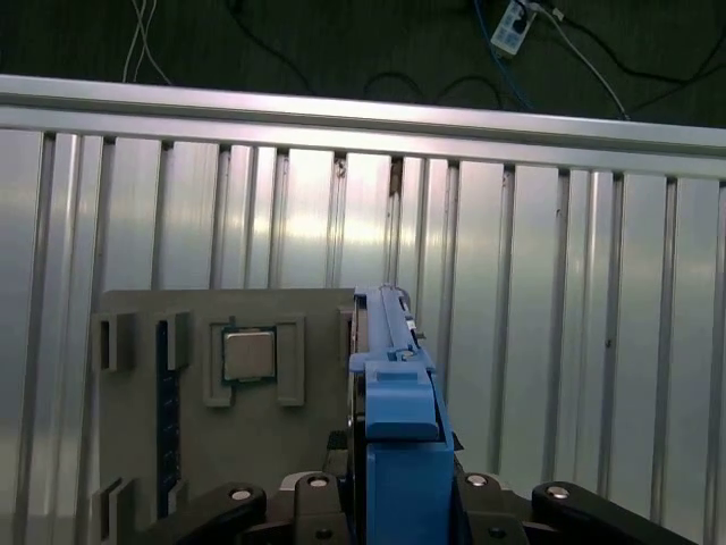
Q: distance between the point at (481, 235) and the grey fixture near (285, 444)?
Straight line: 0.195 m.
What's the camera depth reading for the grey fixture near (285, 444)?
That's 0.297 m.
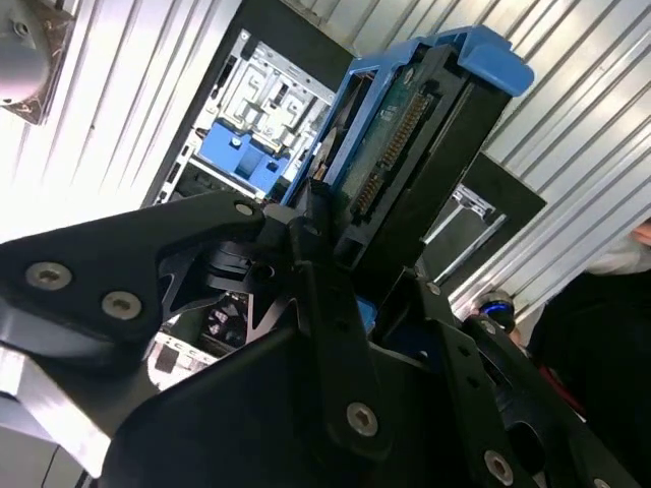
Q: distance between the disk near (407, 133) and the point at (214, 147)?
Straight line: 0.323 m.
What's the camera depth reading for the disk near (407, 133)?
That's 0.114 m.
